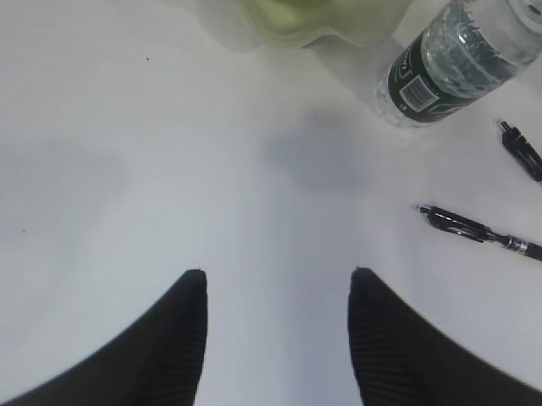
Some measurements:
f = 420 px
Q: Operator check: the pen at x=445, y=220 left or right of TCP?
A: right
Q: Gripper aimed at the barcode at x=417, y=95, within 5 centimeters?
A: No
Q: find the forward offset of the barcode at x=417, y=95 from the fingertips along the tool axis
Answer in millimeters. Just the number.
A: 196
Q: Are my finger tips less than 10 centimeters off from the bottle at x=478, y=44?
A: No
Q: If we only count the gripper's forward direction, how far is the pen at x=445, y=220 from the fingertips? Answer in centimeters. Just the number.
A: 20.5
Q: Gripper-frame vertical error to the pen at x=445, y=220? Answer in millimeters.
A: down: 71
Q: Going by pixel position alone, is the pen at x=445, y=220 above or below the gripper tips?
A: Above
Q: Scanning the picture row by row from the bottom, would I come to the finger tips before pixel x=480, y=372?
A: No
